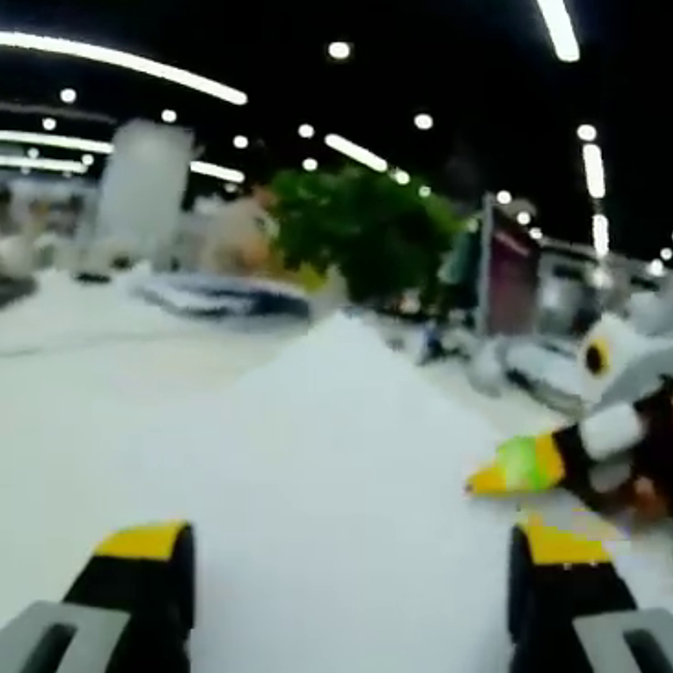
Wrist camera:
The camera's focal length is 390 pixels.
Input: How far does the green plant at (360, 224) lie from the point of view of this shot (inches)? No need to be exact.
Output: Looks like 19 inches.
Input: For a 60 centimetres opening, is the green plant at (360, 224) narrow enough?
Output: yes
